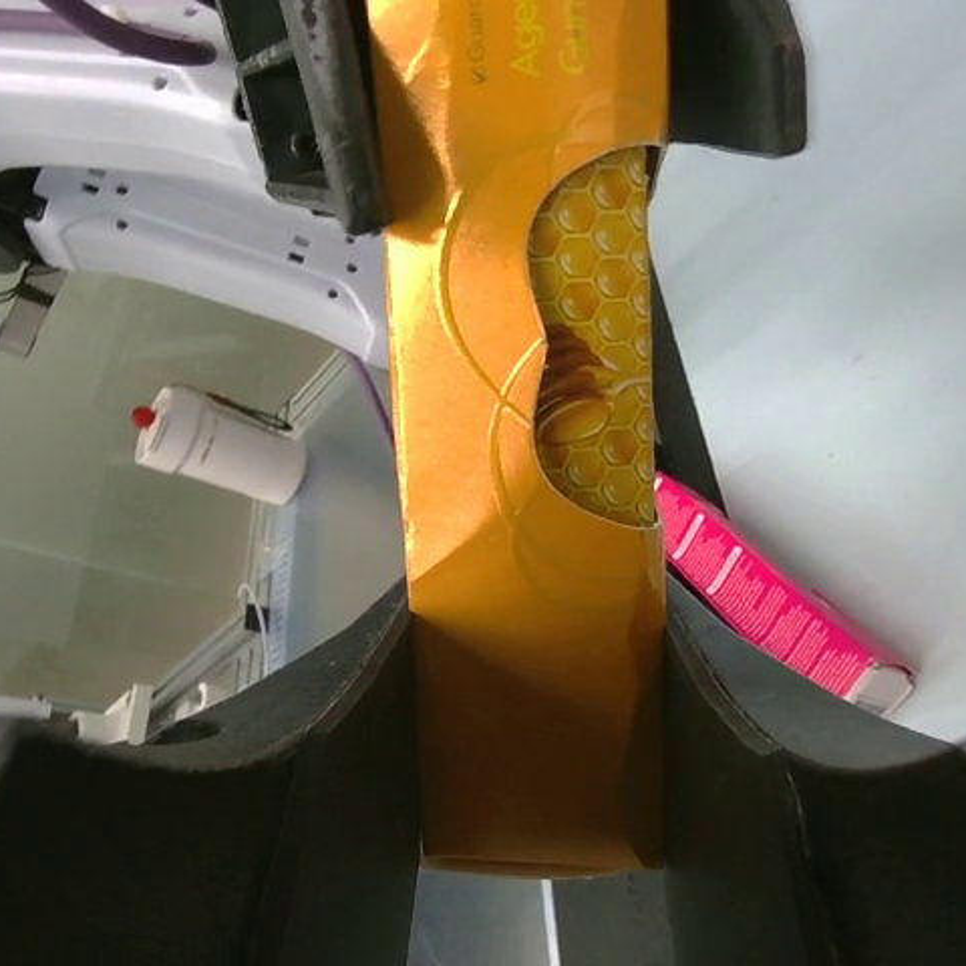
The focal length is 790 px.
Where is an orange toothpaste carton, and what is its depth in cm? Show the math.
Location: (496, 405)
Edges: (395, 437), (653, 437)
Apparent span = 653 - 395 = 258 px
Physical span ≈ 3.6 cm
Depth = focal length · physical span / apparent span = 790 · 3.6 / 258 = 11.0 cm
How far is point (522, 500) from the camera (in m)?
0.109
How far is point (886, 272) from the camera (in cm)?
39.9
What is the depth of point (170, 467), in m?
0.813
